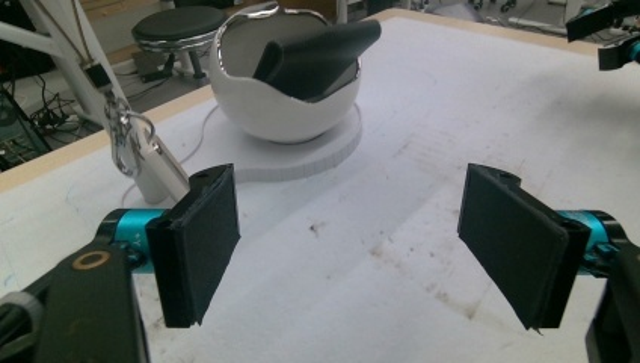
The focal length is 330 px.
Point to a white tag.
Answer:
(162,171)

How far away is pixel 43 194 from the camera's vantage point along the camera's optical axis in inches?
11.50

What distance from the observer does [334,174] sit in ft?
0.971

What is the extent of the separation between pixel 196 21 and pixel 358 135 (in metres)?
0.998

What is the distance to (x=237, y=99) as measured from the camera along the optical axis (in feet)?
0.845

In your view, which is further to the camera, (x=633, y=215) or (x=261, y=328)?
(x=633, y=215)

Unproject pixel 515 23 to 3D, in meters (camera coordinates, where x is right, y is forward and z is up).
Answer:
(1.449, 2.411, 1.172)

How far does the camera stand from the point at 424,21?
0.608 metres

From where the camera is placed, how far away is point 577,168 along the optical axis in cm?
29.3

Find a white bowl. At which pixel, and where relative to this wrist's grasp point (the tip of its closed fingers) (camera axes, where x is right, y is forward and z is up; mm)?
(263, 114), offset (-55, 147, 61)

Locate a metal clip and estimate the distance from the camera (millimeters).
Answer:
[121,139], 223 millimeters

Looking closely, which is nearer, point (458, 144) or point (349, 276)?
point (349, 276)

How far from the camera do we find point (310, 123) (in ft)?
0.897

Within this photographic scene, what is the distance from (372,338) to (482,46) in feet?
1.625

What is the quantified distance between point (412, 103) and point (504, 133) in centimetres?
10.4

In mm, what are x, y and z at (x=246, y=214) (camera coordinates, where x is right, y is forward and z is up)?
(-59, 264, -26)

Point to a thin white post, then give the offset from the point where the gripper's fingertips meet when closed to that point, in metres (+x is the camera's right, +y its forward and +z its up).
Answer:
(53,46), offset (-0.162, 0.072, 0.085)

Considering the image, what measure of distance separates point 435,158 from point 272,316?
0.672 feet

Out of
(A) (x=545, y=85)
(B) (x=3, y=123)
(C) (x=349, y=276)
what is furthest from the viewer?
(B) (x=3, y=123)

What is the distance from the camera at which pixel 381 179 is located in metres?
0.291

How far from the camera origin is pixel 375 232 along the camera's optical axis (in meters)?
0.247
